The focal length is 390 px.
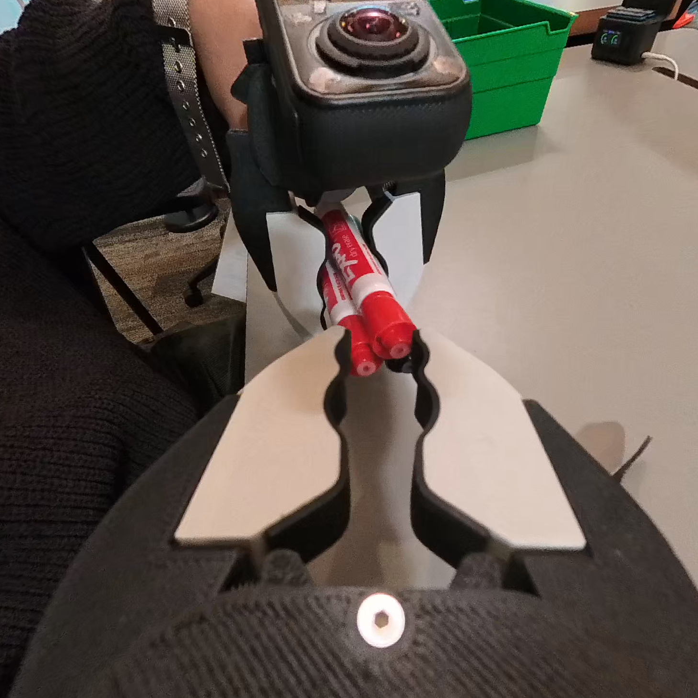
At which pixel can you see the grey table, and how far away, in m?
(621, 291), 0.266 m

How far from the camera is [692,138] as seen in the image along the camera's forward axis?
389 mm

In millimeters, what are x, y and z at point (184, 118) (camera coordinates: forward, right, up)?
(223, -88, 126)

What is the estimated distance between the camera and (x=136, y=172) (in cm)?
27.0

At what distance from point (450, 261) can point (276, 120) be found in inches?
7.87

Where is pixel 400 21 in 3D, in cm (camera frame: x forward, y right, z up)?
(8.8, 1.2, 7.4)

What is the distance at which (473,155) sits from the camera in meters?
0.43

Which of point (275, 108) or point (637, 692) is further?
point (275, 108)

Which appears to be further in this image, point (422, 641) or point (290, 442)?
point (290, 442)

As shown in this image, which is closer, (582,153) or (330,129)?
(330,129)

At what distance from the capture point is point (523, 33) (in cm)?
37.3

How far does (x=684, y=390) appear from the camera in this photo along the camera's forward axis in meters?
0.21

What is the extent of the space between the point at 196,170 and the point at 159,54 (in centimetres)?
6.8

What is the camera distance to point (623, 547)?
59mm

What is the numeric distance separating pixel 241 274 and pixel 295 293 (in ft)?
2.56

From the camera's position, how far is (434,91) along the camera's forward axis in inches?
3.31

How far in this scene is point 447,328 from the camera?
270 mm

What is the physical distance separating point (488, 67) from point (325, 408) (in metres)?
0.46
